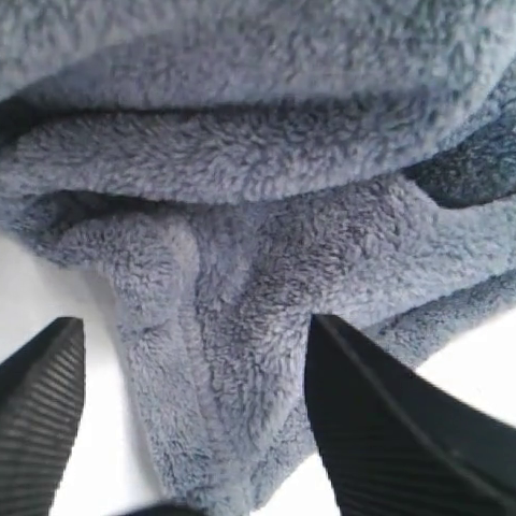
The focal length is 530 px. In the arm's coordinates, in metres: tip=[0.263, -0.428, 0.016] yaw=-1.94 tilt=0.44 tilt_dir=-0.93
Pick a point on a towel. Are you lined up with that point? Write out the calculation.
Towel: pixel (216, 321)
Spot straight below the gripper: (172, 347)
Error right in the image ≈ 0.012 m
Error up in the image ≈ 0.007 m
Image right, in the arm's axes = (cos(yaw), sin(yaw)) = (cos(-1.94), sin(-1.94)) = (-0.361, -0.933)
Image up, in the arm's axes = (-sin(yaw), cos(yaw)) = (0.933, -0.361)
Move = error right × image right + error up × image up = 0.012 × (-0.361, -0.933) + 0.007 × (0.933, -0.361) = (0.002, -0.014) m
Goal = tip + move = (0.263, -0.428) + (0.002, -0.014) = (0.265, -0.442) m
Length of the move = √(0.002² + (-0.014)²) = 0.014 m
Lined up (within 0.02 m)? 0.014 < 0.02, so yes
